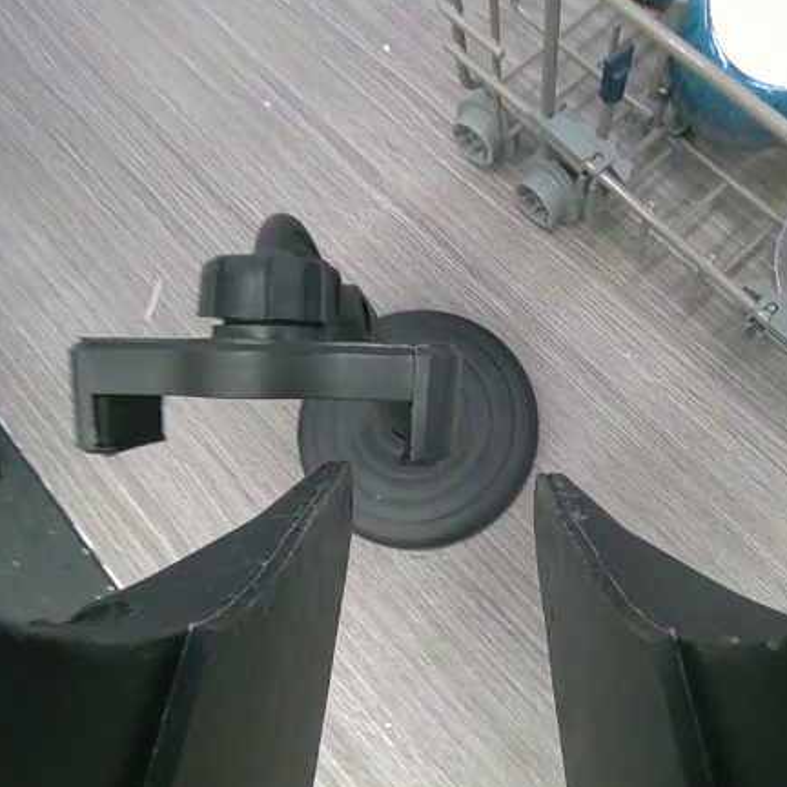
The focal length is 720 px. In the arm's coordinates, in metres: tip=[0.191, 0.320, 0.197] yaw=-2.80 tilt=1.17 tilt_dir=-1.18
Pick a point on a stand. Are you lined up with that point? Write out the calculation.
Stand: at (419, 398)
Spot straight below the gripper: (495, 555)
Gap right in the image ≈ -0.002 m
Gap up in the image ≈ 0.015 m
Image right, in the arm's axes = (cos(yaw), sin(yaw)) = (cos(-2.80), sin(-2.80)) = (-0.942, -0.335)
Image up, in the arm's axes = (-sin(yaw), cos(yaw)) = (0.335, -0.942)
Move = gap right * image right + gap up * image up = -0.002 * (-0.942, -0.335) + 0.015 * (0.335, -0.942) = (0.007, -0.013) m
New position = tip + move = (0.191, 0.320) + (0.007, -0.013) = (0.198, 0.307) m
Length of the move = sqrt(0.007^2 + (-0.013)^2) = 0.015 m
Lined up (within 0.02 m)? 0.015 < 0.02, so yes
